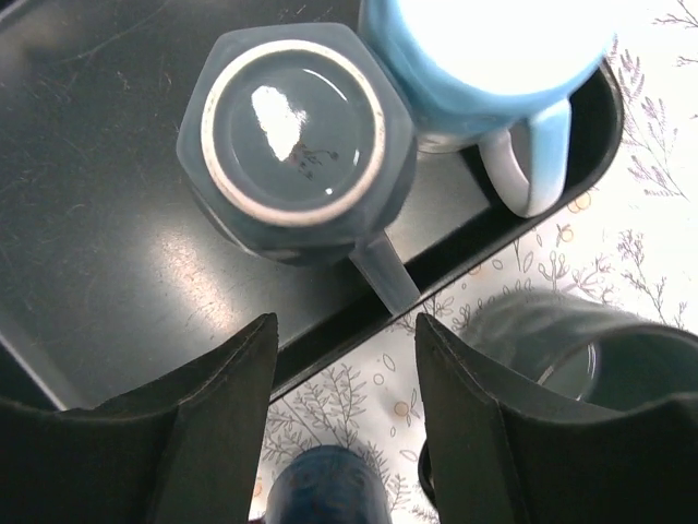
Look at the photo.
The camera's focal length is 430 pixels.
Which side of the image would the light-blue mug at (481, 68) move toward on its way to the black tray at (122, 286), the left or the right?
Left
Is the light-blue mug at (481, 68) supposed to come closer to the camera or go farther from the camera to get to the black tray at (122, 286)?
Farther
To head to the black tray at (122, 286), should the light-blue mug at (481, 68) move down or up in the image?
Down
